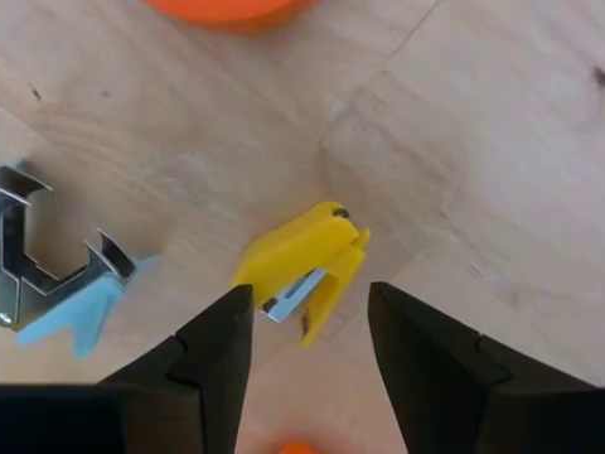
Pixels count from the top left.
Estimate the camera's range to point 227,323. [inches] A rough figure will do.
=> 3 inches.
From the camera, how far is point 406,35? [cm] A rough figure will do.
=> 11 centimeters.
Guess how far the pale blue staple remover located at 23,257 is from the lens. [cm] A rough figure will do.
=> 11 centimeters.
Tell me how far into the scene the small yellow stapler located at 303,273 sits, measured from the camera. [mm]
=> 111 millimeters.
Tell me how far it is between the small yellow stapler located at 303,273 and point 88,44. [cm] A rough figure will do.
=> 8 centimeters.
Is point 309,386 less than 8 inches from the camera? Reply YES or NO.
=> YES.
